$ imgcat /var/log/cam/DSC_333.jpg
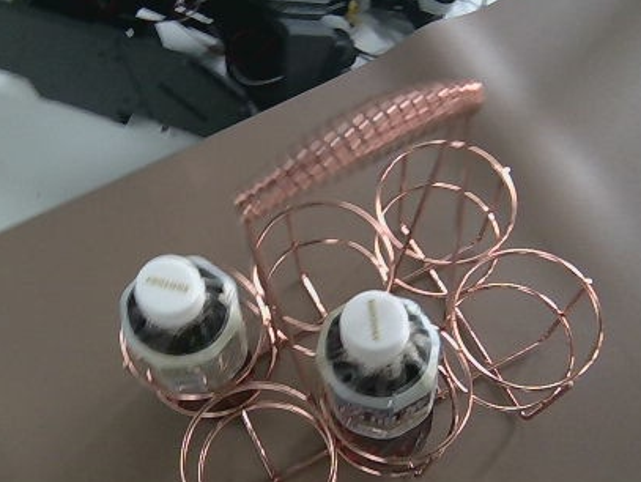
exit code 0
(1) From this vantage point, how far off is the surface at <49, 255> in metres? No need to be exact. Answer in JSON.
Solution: {"result_m": 0.59}
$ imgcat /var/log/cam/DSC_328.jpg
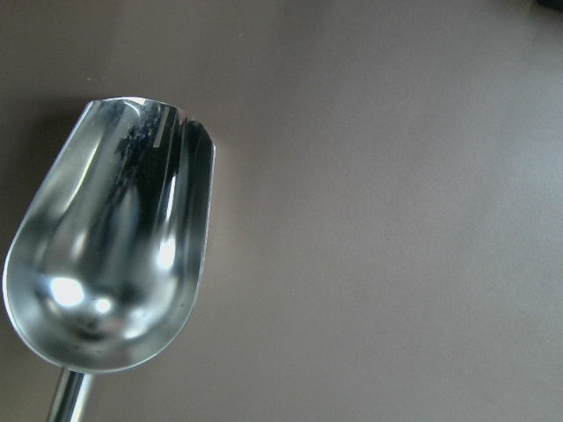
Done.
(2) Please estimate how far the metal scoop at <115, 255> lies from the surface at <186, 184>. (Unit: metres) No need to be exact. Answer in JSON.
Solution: {"result_m": 0.06}
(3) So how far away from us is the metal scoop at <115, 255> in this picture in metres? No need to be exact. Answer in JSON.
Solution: {"result_m": 0.23}
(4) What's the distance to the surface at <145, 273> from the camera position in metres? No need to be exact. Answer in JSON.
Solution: {"result_m": 0.24}
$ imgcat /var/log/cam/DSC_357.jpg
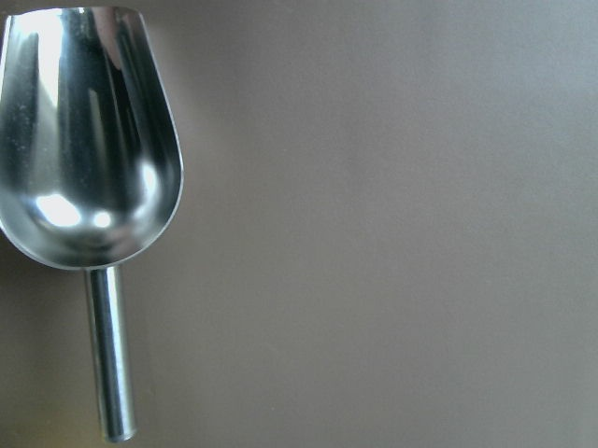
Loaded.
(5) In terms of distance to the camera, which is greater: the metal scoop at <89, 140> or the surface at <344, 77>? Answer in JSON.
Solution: {"result": "surface at <344, 77>"}
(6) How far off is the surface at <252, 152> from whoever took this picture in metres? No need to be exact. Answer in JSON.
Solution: {"result_m": 0.28}
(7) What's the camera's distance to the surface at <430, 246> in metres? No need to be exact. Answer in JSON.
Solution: {"result_m": 0.30}
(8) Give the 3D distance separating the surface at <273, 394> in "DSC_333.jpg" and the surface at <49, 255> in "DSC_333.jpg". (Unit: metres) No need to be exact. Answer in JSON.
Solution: {"result_m": 0.22}
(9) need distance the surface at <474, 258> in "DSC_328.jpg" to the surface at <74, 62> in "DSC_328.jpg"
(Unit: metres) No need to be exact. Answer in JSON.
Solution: {"result_m": 0.28}
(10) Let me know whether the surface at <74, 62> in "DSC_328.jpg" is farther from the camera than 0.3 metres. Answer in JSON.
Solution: {"result": false}
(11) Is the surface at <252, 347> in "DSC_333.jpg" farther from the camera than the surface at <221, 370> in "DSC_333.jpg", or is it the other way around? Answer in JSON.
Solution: {"result": "surface at <252, 347> in \"DSC_333.jpg\""}
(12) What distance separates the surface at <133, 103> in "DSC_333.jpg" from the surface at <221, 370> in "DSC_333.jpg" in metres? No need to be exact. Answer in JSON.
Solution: {"result_m": 0.41}
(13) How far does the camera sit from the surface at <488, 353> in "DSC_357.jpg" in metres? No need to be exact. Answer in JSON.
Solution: {"result_m": 0.32}
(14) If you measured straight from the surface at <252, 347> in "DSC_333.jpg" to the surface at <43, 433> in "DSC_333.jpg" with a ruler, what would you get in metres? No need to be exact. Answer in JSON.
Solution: {"result_m": 0.17}
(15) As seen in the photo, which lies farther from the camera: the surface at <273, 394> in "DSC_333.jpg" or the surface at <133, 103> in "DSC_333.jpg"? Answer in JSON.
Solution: {"result": "surface at <133, 103> in \"DSC_333.jpg\""}
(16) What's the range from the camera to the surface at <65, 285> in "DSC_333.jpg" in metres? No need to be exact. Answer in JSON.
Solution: {"result_m": 0.58}
